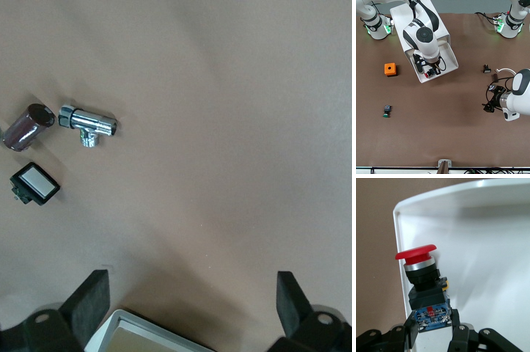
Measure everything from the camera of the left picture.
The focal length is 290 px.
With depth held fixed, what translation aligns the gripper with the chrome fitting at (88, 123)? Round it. Left: 12 cm, up: 11 cm.
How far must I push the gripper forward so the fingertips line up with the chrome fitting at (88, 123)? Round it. 15 cm.
